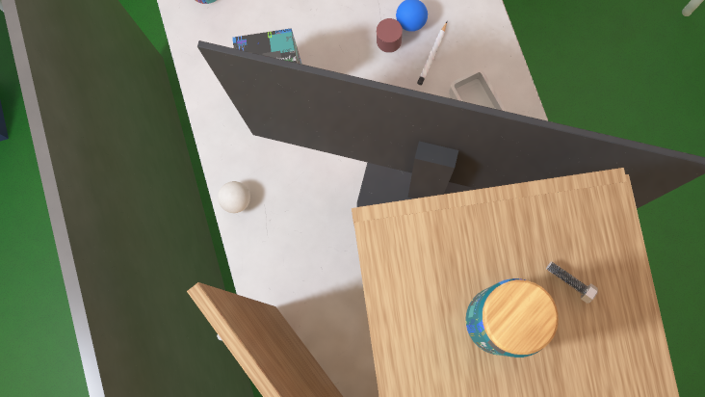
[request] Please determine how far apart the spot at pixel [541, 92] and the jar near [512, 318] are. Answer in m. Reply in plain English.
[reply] Measured point to point, the spot at pixel [541, 92] and the jar near [512, 318] are 1.72 metres apart.
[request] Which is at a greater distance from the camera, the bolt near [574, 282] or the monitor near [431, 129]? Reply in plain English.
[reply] Of the bolt near [574, 282] and the monitor near [431, 129], the more distant from the viewpoint is the monitor.
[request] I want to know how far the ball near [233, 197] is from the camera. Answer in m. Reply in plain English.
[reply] The depth of the ball near [233, 197] is 1.21 metres.
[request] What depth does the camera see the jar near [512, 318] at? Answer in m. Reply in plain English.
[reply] The picture puts the jar near [512, 318] at a depth of 0.57 metres.
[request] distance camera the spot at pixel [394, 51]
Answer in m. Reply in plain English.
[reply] The camera's distance to the spot at pixel [394, 51] comes out to 1.30 metres.
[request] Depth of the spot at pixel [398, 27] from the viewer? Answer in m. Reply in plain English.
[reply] In camera coordinates, the spot at pixel [398, 27] has a depth of 1.26 metres.
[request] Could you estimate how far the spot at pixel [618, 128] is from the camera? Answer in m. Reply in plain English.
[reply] The camera sees the spot at pixel [618, 128] at a depth of 2.15 metres.
